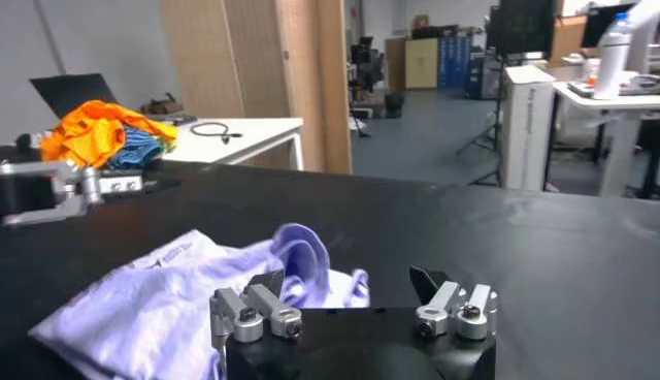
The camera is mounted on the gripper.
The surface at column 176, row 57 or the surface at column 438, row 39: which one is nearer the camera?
the surface at column 176, row 57
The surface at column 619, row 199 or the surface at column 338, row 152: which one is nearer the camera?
the surface at column 619, row 199
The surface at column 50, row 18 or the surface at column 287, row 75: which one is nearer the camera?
the surface at column 287, row 75
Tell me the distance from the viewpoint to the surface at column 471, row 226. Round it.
0.5 m
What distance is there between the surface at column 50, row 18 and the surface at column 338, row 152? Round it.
2.8 m
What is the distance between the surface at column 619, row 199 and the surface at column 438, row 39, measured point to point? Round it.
6.1 m
